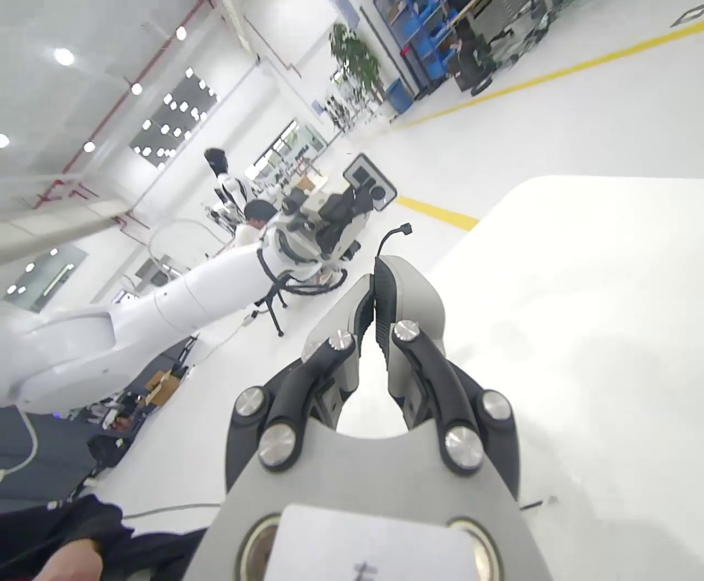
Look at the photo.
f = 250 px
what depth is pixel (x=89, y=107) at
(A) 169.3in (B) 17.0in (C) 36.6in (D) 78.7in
A
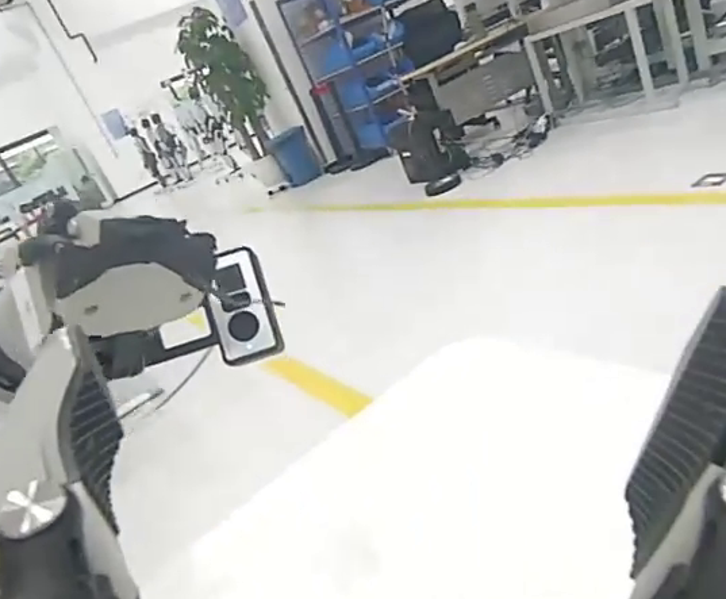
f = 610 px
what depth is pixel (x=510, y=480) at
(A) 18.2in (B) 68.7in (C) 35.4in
A
